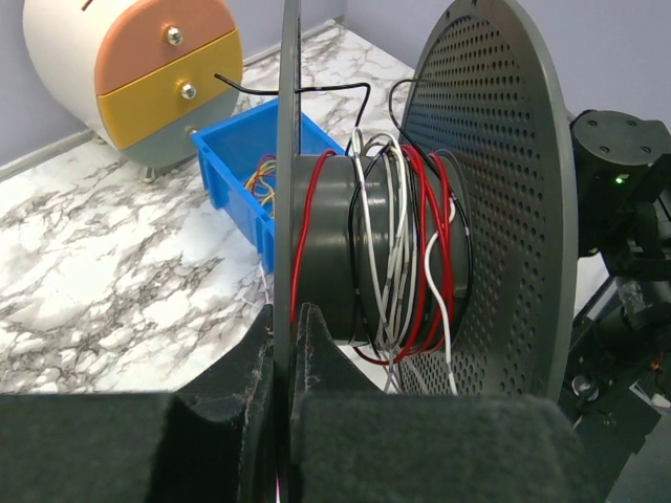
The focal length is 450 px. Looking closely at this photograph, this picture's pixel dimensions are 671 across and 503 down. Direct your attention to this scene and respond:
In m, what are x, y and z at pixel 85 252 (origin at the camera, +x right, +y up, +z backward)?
(-0.338, -0.001, -0.594)

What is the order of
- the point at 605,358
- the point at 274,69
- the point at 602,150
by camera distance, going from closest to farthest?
1. the point at 602,150
2. the point at 605,358
3. the point at 274,69

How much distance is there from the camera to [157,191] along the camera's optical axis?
66.6 cm

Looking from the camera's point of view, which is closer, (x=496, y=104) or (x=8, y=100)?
(x=496, y=104)

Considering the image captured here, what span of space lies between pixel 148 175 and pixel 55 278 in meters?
0.197

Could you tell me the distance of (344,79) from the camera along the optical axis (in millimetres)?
865

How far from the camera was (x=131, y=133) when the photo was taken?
0.572 m

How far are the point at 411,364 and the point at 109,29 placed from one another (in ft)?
1.651

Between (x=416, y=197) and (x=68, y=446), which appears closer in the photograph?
(x=68, y=446)

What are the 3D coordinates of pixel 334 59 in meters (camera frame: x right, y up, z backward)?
(-0.002, 0.381, -0.902)

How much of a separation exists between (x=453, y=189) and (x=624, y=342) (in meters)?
0.494

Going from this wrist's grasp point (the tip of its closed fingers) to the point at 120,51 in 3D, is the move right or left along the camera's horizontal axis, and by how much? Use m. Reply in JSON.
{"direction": "left", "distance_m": 0.233}

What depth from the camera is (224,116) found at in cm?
69.0

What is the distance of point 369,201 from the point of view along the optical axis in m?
0.161

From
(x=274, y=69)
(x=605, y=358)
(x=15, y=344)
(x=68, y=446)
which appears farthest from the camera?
(x=274, y=69)

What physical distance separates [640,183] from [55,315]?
24.03 inches

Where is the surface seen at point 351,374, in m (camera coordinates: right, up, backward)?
(0.003, -0.024, -0.087)

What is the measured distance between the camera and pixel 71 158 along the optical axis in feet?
2.251

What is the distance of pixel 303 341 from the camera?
10.7cm

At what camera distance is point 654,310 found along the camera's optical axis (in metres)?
0.469

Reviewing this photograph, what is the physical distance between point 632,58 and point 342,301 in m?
0.732

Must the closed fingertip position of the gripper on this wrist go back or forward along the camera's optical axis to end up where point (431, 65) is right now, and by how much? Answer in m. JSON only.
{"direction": "forward", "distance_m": 0.053}

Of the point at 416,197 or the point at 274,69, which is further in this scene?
the point at 274,69

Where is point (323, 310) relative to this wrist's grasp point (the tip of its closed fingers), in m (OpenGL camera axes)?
(0.010, 0.000, -0.012)

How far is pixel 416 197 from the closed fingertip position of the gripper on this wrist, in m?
0.060

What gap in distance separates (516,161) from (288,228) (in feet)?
0.221

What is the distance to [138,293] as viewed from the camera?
567mm
